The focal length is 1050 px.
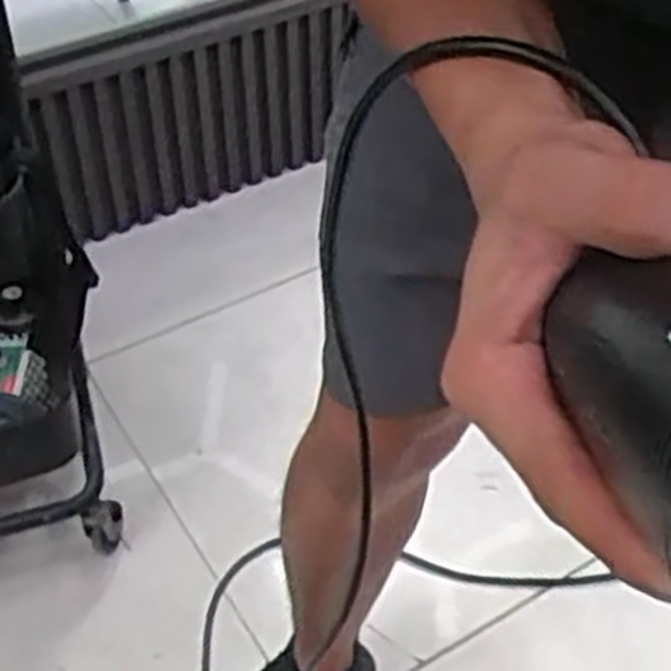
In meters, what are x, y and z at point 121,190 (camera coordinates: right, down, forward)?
(-0.321, -0.219, 1.565)

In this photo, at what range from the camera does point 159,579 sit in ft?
3.936

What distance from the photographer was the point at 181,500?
1269 mm

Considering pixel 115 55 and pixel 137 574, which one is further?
pixel 115 55

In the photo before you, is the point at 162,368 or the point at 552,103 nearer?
the point at 552,103

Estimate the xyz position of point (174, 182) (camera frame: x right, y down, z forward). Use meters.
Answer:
(-0.248, -0.237, 1.611)

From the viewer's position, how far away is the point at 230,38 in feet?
5.016

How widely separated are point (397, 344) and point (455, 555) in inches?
24.10

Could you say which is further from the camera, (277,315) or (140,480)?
(277,315)

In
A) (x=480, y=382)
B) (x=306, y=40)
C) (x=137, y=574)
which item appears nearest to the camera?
(x=480, y=382)

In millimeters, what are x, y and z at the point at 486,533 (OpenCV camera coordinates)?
(171, 224, 1222)

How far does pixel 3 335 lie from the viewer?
1215 millimetres

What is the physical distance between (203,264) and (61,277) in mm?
591

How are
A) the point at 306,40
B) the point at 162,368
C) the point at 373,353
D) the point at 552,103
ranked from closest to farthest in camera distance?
the point at 552,103, the point at 373,353, the point at 162,368, the point at 306,40

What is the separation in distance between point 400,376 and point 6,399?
0.661 metres

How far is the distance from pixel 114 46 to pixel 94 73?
4.8 cm

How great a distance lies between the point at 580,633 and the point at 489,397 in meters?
0.934

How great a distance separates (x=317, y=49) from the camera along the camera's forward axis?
1.607 m

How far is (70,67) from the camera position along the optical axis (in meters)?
1.365

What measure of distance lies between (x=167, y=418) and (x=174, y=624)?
27.4 centimetres

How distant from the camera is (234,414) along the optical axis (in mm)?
1360

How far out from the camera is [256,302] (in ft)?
4.891

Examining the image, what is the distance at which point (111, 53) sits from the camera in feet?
4.630
